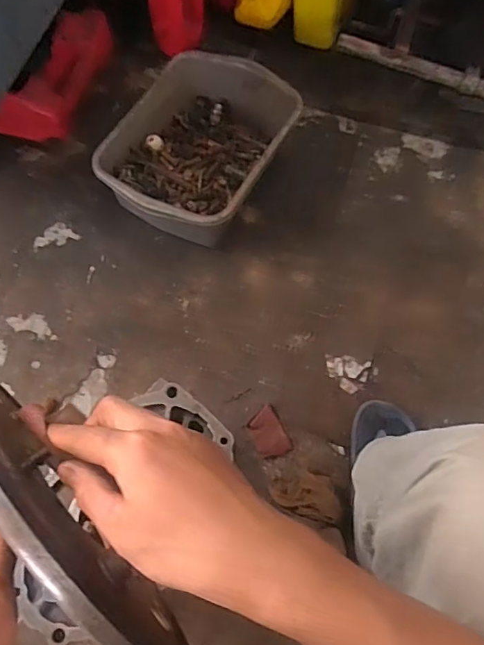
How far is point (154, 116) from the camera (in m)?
0.882
